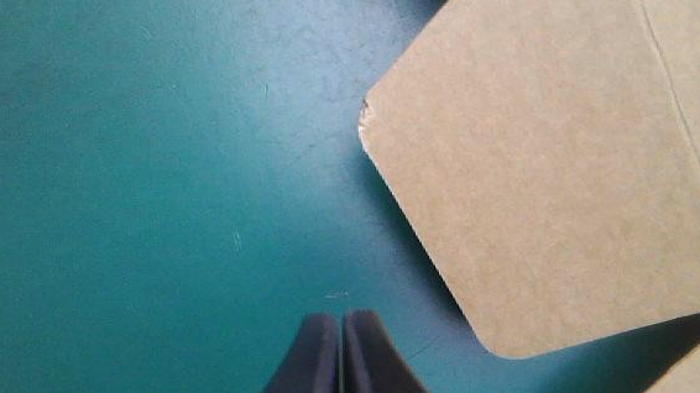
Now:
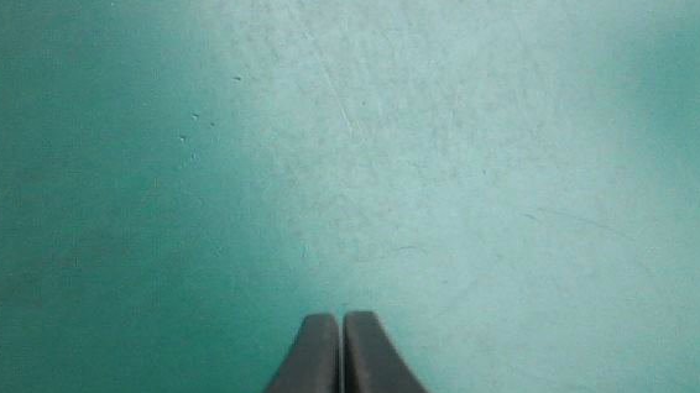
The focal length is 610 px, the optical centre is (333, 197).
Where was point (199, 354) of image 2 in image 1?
[156, 196]
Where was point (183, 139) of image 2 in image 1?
out of view
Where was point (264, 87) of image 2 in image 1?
out of view
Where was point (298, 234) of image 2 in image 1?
[260, 70]
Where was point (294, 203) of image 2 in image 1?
[255, 36]
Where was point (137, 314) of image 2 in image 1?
[87, 155]
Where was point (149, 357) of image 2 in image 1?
[102, 200]
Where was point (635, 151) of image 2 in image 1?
out of view
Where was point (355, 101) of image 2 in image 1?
out of view
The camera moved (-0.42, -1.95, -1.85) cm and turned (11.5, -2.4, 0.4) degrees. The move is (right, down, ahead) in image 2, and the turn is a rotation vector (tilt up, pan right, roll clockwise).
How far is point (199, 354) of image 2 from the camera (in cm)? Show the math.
Match in image 1: (156, 196)
Lens distortion: small
With the camera's turn undone = (156, 196) rotated by (-11.5, 2.4, -0.4) degrees = (181, 321)
Parallax in y = 321 - 354 = -33 px
Pixels from centre = 321 - 197 = 124 px
Depth = (focal length * move down - pixels from centre * move ahead) / parallax = (610 * (-1.95) - 124 * (-1.85)) / (-33) = (-1189.5 - (-229.4)) / (-33) = -960.1 / (-33) = 29.1 cm
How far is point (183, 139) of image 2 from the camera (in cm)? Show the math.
Match in image 1: out of view, so can't triangulate
Depth ≈ 32.0 cm
